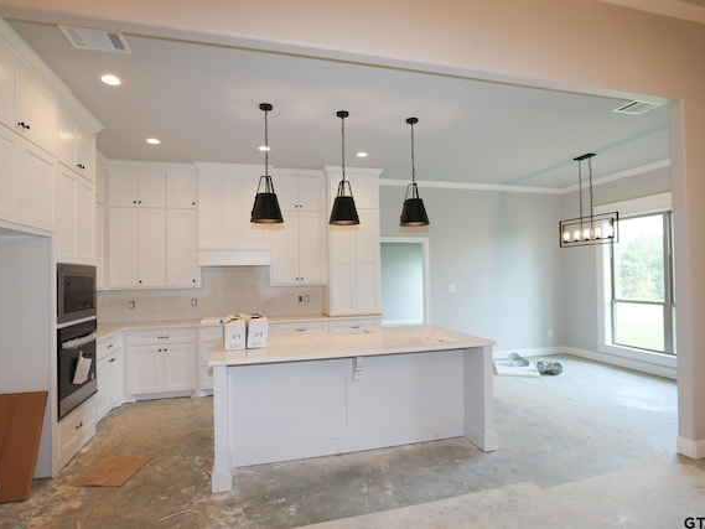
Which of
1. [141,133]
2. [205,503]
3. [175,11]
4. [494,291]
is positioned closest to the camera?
[175,11]

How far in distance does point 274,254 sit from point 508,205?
158 inches

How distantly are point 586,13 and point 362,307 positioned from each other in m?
3.70

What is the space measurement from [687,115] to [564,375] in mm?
3559

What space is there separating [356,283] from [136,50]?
343 cm

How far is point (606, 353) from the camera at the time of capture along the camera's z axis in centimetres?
579

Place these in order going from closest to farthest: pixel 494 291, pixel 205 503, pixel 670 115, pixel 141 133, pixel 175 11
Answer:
1. pixel 175 11
2. pixel 205 503
3. pixel 670 115
4. pixel 141 133
5. pixel 494 291

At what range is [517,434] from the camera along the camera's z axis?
330cm

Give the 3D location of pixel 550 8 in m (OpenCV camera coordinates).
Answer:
(1.25, -1.62, 2.37)

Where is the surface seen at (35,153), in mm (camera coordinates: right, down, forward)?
(-2168, -762, 2528)

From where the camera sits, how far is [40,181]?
102 inches

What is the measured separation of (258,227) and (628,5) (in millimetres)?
4084

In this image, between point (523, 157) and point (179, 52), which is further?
point (523, 157)

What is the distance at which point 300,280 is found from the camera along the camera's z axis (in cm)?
505

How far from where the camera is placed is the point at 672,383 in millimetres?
4695

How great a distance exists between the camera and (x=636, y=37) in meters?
2.59

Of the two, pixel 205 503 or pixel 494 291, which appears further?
pixel 494 291

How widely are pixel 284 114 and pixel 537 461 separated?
349 cm

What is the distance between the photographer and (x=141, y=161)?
4544 millimetres

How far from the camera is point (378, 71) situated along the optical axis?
104 inches

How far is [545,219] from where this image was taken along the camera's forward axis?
6494mm

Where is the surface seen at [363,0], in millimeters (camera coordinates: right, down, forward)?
(61, -1459, 2061)

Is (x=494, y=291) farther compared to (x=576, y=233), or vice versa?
(x=494, y=291)
